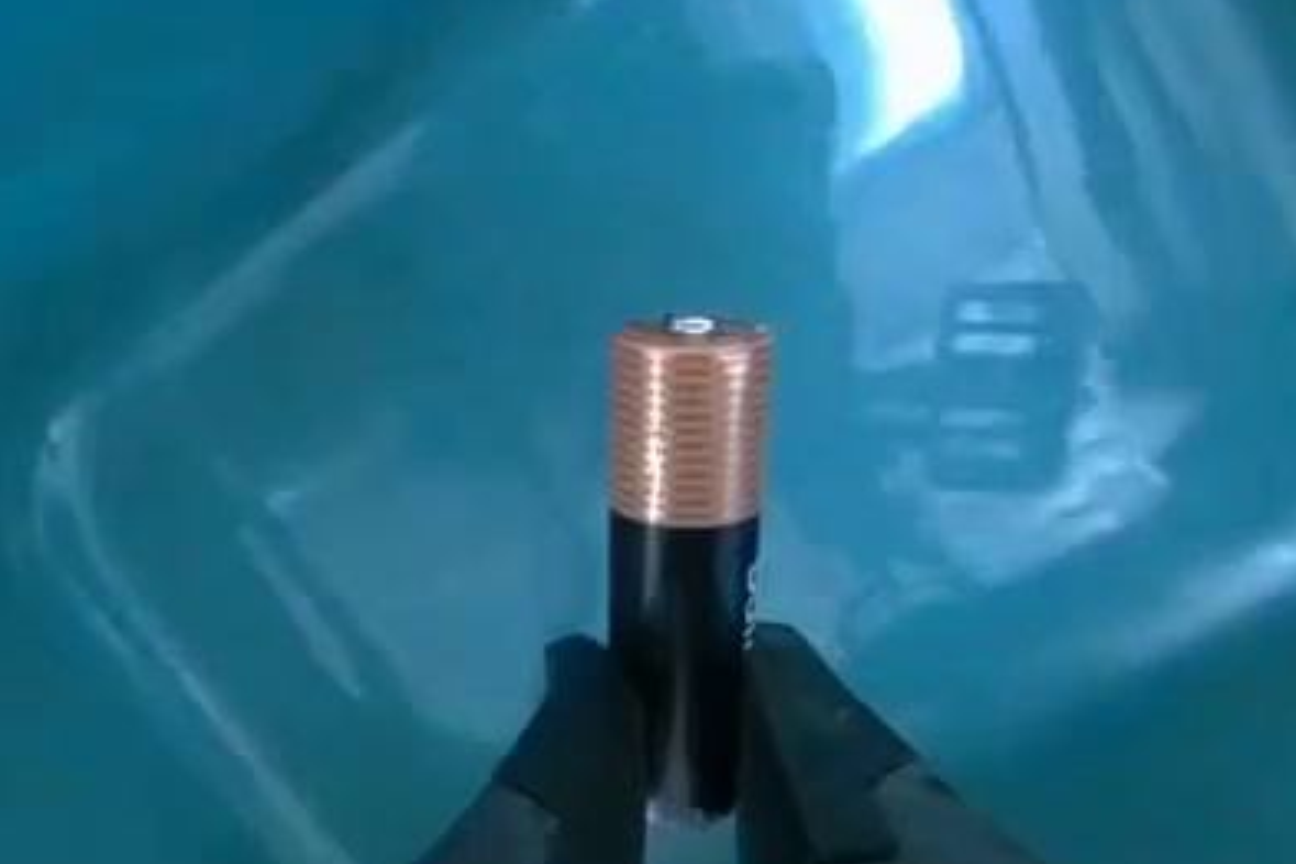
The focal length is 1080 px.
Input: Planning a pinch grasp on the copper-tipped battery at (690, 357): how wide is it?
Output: 12mm
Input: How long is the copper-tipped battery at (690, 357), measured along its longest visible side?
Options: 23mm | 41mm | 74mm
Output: 41mm
